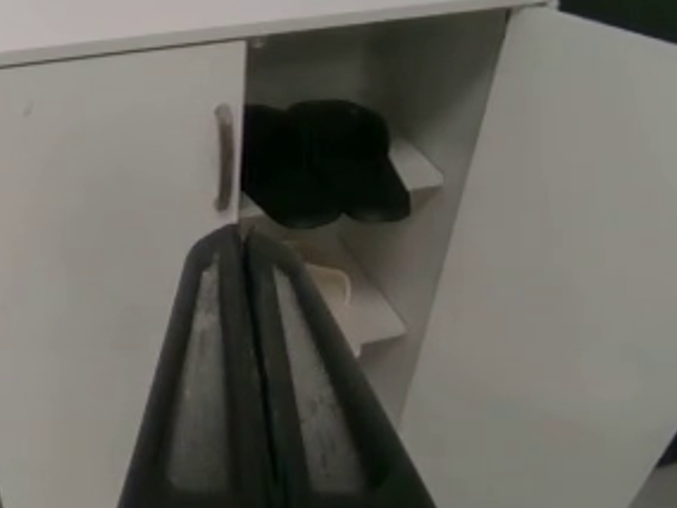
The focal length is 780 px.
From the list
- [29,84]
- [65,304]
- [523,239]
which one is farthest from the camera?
[523,239]

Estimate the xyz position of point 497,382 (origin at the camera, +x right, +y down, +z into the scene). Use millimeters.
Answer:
(147, 124, 789)

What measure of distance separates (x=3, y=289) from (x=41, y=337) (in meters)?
0.058

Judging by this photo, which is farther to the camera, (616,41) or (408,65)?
(408,65)

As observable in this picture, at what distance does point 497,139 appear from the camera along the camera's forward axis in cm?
66.7

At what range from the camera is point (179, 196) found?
0.554 metres

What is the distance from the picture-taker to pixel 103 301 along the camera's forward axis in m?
0.578

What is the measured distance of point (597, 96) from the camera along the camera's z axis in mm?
611

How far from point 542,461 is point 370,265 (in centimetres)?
27.9

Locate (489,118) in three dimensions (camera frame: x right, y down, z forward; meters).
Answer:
(0.117, -0.108, 0.667)

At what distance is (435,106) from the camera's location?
29.62 inches

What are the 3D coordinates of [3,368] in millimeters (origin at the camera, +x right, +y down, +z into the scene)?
(-258, 89, 569)

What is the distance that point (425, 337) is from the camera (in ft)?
2.706

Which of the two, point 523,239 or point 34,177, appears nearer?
point 34,177

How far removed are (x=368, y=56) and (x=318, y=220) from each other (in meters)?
0.274

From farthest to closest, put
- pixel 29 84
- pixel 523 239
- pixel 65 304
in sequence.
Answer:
1. pixel 523 239
2. pixel 65 304
3. pixel 29 84

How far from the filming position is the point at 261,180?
69.0 cm

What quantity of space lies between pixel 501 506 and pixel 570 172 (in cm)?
39.4

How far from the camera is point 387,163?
73.9cm

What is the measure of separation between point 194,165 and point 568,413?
427 mm

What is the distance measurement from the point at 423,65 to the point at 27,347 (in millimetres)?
439

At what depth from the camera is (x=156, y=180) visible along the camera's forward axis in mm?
536

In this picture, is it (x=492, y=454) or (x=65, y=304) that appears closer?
(x=65, y=304)
